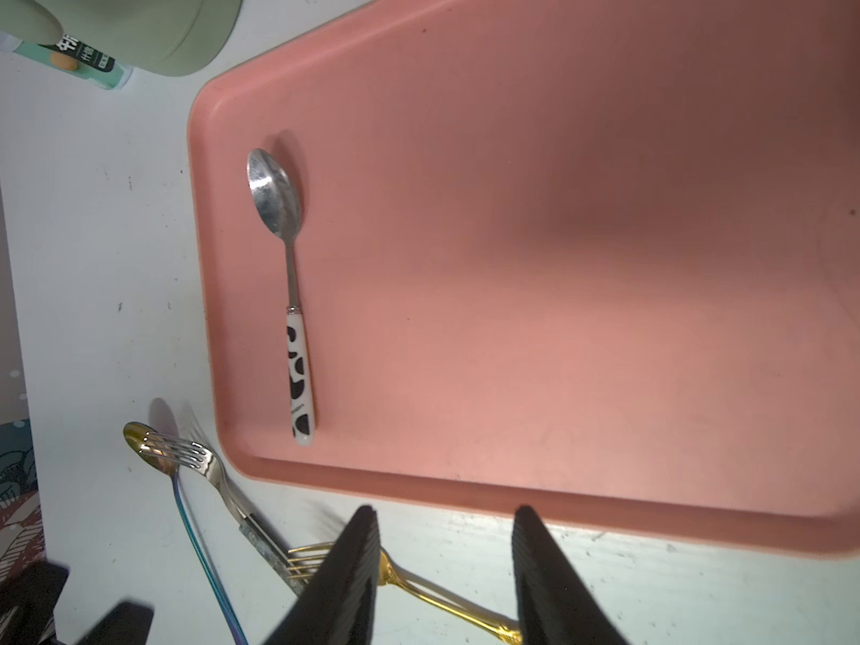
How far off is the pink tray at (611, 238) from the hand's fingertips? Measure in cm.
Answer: Estimated at 14.5 cm.
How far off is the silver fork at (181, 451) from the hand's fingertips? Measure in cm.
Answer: Estimated at 30.6 cm.
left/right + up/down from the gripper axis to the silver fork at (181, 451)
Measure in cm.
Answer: The gripper should go 22.0 cm to the left and 14.0 cm down.
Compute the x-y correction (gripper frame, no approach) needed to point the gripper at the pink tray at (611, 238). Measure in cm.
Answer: In the end effector's frame, pointing the fingers straight at the pink tray at (611, 238) calls for a shift of 8.1 cm to the right and 4.2 cm up.
